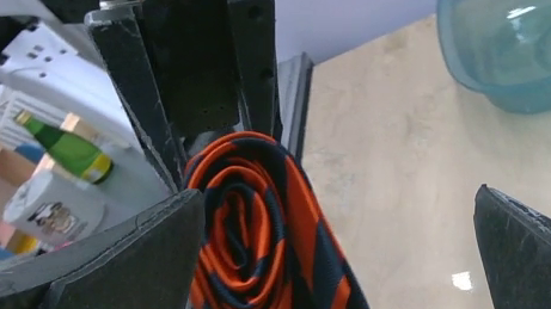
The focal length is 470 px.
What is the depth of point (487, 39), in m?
0.591
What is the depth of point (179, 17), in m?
0.223
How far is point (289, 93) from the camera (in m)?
0.760
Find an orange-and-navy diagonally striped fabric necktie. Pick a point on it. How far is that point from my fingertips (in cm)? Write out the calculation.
Where the fingertips would meet: pixel (337, 195), depth ≈ 14.9 cm
Orange-and-navy diagonally striped fabric necktie: pixel (273, 261), depth ≈ 20.4 cm
Ahead = object depth − fingertip depth = 20.4 − 14.9 = 5.5 cm
Right of the fingertips ≈ -2.8 cm
Down from the fingertips ≈ 3.6 cm
Distance = √(ahead² + right² + down²) = √(5.5² + (-2.8)² + 3.6²) = 7.1 cm
